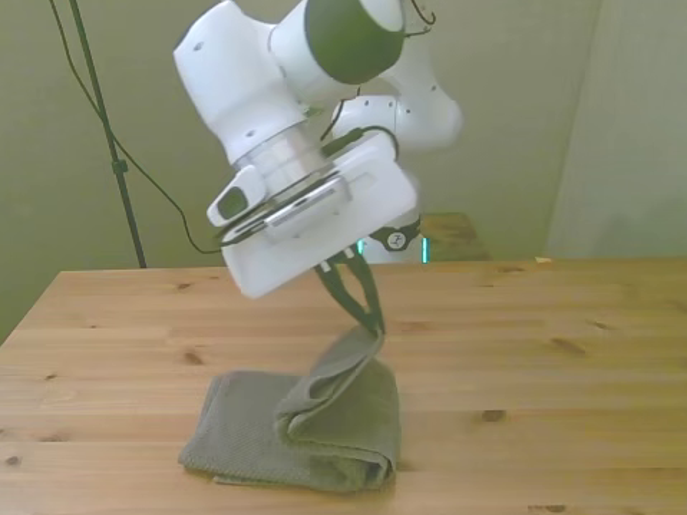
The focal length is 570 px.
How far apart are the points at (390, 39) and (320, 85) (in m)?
0.08
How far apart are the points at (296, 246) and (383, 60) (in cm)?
18.8
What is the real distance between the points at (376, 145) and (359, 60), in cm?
7.8
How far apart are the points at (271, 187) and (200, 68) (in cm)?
12.1
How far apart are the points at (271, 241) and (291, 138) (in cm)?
10.2
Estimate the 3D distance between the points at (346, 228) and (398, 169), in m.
0.07
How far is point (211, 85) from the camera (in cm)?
50.5
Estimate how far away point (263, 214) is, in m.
0.54
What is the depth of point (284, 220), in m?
0.56
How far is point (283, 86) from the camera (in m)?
0.53
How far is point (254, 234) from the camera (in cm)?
55.9
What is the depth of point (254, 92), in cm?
50.5
